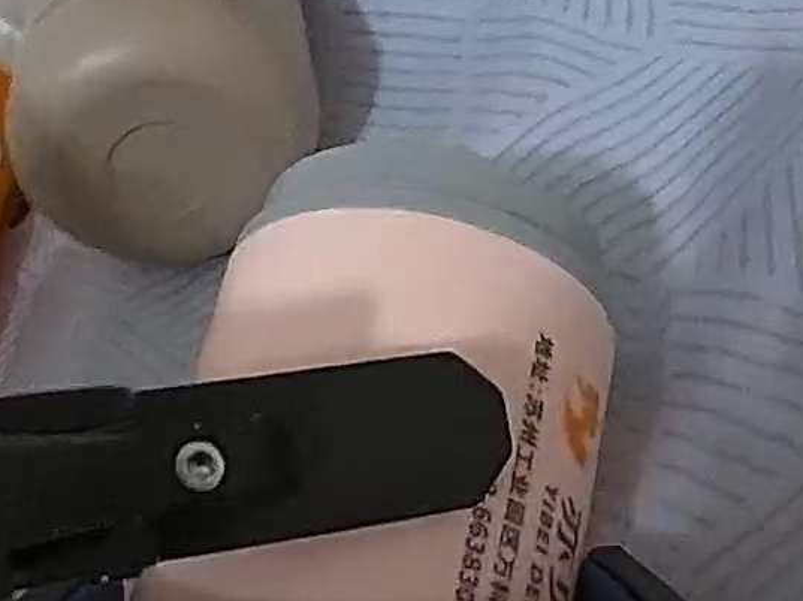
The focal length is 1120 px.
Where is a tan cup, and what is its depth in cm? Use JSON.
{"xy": [162, 99], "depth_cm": 23.7}
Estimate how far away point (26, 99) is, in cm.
24.2
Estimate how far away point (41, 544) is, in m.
0.090
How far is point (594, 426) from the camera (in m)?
0.144
